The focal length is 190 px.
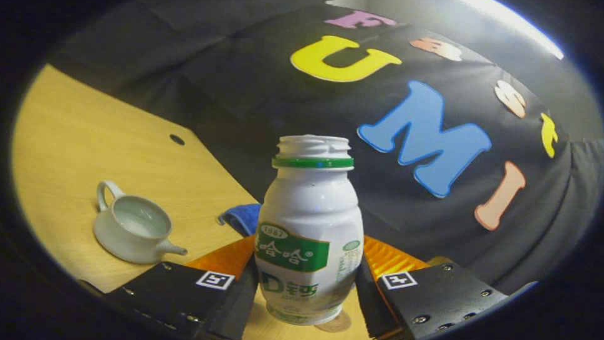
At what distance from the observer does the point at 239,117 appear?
60.4 centimetres

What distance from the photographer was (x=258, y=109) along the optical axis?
574 millimetres

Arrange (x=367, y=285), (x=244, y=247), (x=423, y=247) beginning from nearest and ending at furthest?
(x=367, y=285)
(x=244, y=247)
(x=423, y=247)

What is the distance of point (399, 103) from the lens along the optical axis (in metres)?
0.500

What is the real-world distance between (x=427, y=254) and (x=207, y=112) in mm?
952

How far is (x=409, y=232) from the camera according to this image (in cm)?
45.5

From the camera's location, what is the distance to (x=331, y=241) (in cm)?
8.2

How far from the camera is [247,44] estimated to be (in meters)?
0.531

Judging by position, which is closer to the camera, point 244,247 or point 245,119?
point 244,247

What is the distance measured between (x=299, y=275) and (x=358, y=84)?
0.606 m

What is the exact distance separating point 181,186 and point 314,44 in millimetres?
662

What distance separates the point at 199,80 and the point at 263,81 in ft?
0.852

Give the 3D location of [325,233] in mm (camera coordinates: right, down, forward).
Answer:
(11, 32, 80)

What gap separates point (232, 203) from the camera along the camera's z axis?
414 mm

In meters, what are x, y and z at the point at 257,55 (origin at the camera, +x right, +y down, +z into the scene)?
(-0.161, -0.491, 0.562)

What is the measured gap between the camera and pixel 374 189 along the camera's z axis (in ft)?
1.610

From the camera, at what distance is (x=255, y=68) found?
58.1 centimetres

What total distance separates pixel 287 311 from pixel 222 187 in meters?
0.414

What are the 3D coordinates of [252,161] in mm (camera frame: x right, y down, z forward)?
(-149, -28, 556)

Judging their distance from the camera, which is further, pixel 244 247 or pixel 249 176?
pixel 249 176

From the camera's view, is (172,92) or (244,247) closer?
(244,247)

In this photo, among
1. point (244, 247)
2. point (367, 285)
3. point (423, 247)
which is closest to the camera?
point (367, 285)

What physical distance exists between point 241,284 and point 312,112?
536 mm
